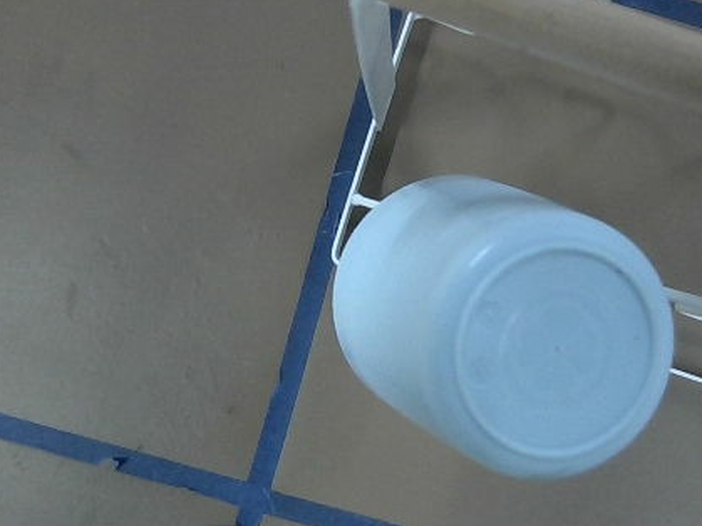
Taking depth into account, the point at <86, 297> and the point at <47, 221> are 3 centimetres apart.
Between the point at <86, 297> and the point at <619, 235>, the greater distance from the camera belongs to the point at <86, 297>.
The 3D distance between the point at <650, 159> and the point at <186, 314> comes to 20 centimetres.
